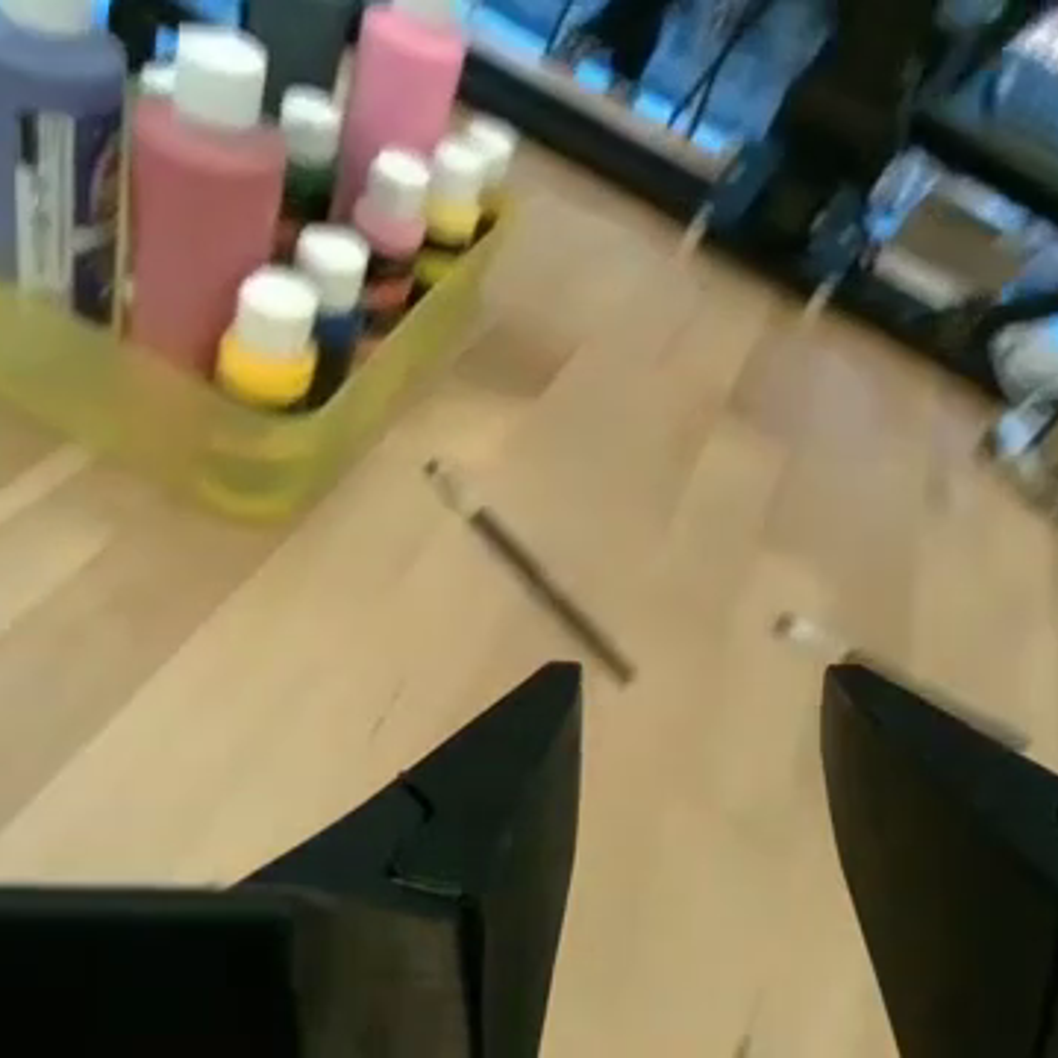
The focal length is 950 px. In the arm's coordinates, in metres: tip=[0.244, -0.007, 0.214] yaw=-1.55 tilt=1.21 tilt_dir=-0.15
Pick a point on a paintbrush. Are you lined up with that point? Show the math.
Paintbrush: at (448, 486)
Spot straight below the gripper: below the picture
Offset right in the picture ≈ -0.001 m
Offset up in the picture ≈ 0.277 m
Picture right, in the arm's axes = (cos(yaw), sin(yaw)) = (cos(-1.55), sin(-1.55)) = (0.021, -1.000)
Picture up, in the arm's axes = (-sin(yaw), cos(yaw)) = (1.000, 0.021)
Move = offset right × picture right + offset up × picture up = -0.001 × (0.021, -1.000) + 0.277 × (1.000, 0.021) = (0.277, 0.007) m
New position = tip + move = (0.244, -0.007) + (0.277, 0.007) = (0.521, 0.000) m
Length of the move = √(0.277² + 0.007²) = 0.277 m
Lined up (within 0.02 m)? 0.277 ≥ 0.02, so no
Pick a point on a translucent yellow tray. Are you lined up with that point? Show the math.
Translucent yellow tray: at (4, 342)
Spot straight below the gripper: below the picture
Offset right in the picture ≈ -0.178 m
Offset up in the picture ≈ 0.239 m
Picture right, in the arm's axes = (cos(yaw), sin(yaw)) = (cos(-1.55), sin(-1.55)) = (0.021, -1.000)
Picture up, in the arm's axes = (-sin(yaw), cos(yaw)) = (1.000, 0.021)
Move = offset right × picture right + offset up × picture up = -0.178 × (0.021, -1.000) + 0.239 × (1.000, 0.021) = (0.235, 0.183) m
New position = tip + move = (0.244, -0.007) + (0.235, 0.183) = (0.479, 0.176) m
Length of the move = √(0.235² + 0.183²) = 0.298 m
Lined up (within 0.02 m)? 0.298 ≥ 0.02, so no
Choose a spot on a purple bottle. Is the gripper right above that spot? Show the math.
Purple bottle: at (45, 63)
Spot straight below the gripper: below the picture
Offset right in the picture ≈ -0.178 m
Offset up in the picture ≈ 0.264 m
Picture right, in the arm's axes = (cos(yaw), sin(yaw)) = (cos(-1.55), sin(-1.55)) = (0.021, -1.000)
Picture up, in the arm's axes = (-sin(yaw), cos(yaw)) = (1.000, 0.021)
Move = offset right × picture right + offset up × picture up = -0.178 × (0.021, -1.000) + 0.264 × (1.000, 0.021) = (0.260, 0.184) m
New position = tip + move = (0.244, -0.007) + (0.260, 0.184) = (0.504, 0.177) m
Length of the move = √(0.260² + 0.184²) = 0.319 m
Lined up (within 0.02 m)? 0.319 ≥ 0.02, so no
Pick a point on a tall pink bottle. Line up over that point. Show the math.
Tall pink bottle: at (207, 148)
Spot straight below the gripper: below the picture
Offset right in the picture ≈ -0.121 m
Offset up in the picture ≈ 0.250 m
Picture right, in the arm's axes = (cos(yaw), sin(yaw)) = (cos(-1.55), sin(-1.55)) = (0.021, -1.000)
Picture up, in the arm's axes = (-sin(yaw), cos(yaw)) = (1.000, 0.021)
Move = offset right × picture right + offset up × picture up = -0.121 × (0.021, -1.000) + 0.250 × (1.000, 0.021) = (0.247, 0.126) m
New position = tip + move = (0.244, -0.007) + (0.247, 0.126) = (0.491, 0.119) m
Length of the move = √(0.247² + 0.126²) = 0.277 m
Lined up already (within 0.02 m)? 0.277 ≥ 0.02, so no
